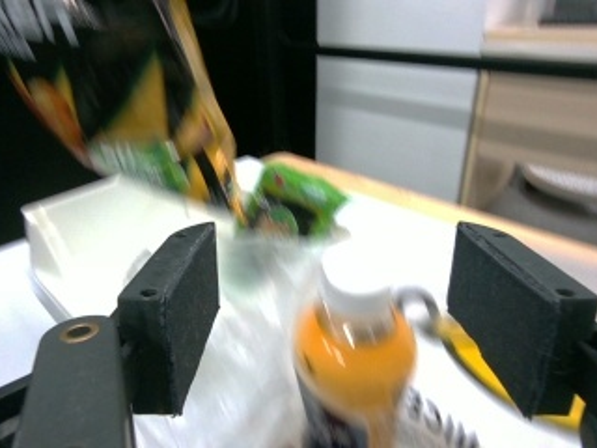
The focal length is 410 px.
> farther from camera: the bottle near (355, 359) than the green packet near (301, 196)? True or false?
false
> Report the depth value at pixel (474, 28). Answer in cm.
131cm
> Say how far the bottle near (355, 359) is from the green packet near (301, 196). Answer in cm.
22cm
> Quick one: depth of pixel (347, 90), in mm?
1727mm
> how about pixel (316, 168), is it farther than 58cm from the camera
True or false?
true
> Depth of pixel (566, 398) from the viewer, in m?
0.07m
